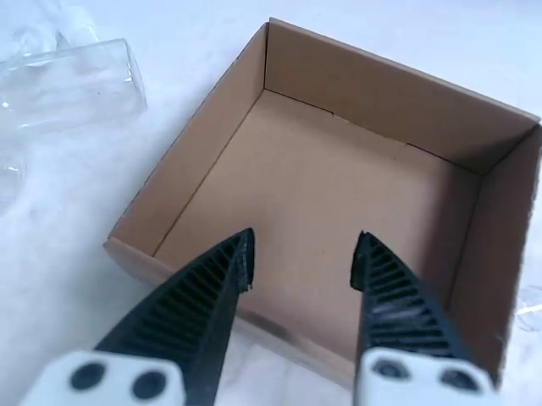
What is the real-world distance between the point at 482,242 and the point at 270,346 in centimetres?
12.4

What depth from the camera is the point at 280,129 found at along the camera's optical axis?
0.26 m

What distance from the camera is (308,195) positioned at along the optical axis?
9.25 inches

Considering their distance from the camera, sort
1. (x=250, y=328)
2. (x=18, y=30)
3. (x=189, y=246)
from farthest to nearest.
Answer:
1. (x=18, y=30)
2. (x=189, y=246)
3. (x=250, y=328)

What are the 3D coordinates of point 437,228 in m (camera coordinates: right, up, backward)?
(0.095, -0.015, -0.230)

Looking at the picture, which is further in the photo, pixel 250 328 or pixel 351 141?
pixel 351 141

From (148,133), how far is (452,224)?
201 mm

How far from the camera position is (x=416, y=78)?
0.21 meters

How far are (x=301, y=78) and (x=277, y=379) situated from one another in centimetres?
17.7

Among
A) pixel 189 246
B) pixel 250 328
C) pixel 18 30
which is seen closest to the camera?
pixel 250 328

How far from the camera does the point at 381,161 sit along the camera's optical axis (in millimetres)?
250

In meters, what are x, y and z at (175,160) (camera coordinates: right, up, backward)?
(-0.051, 0.021, -0.189)

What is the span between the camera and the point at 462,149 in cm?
23.7

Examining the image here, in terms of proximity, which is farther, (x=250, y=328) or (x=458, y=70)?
(x=458, y=70)

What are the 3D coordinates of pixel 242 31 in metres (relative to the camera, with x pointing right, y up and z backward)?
(-0.029, 0.138, -0.308)

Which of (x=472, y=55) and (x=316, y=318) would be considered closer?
(x=316, y=318)

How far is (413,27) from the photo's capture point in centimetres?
32.0

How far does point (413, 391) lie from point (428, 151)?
211 millimetres

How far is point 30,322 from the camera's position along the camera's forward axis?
7.49 inches

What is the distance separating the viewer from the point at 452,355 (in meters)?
0.08

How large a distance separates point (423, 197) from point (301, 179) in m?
0.08

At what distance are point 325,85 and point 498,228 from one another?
129 millimetres

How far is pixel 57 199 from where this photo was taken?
0.22 metres
